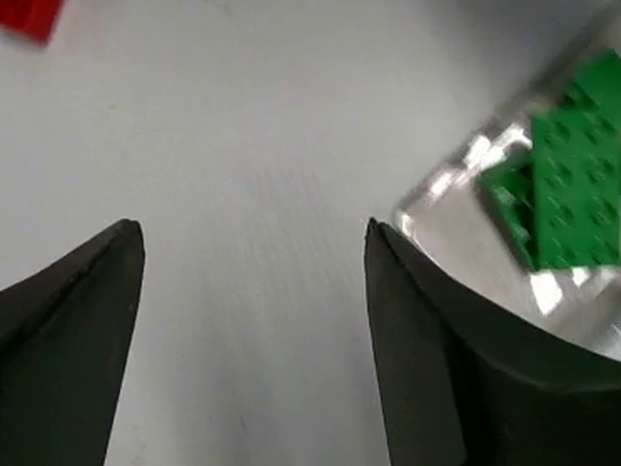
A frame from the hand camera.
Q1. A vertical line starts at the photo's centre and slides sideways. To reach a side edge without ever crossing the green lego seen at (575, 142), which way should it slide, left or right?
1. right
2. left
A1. 2. left

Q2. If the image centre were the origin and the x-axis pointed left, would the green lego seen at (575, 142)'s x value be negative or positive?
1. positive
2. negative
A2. 2. negative

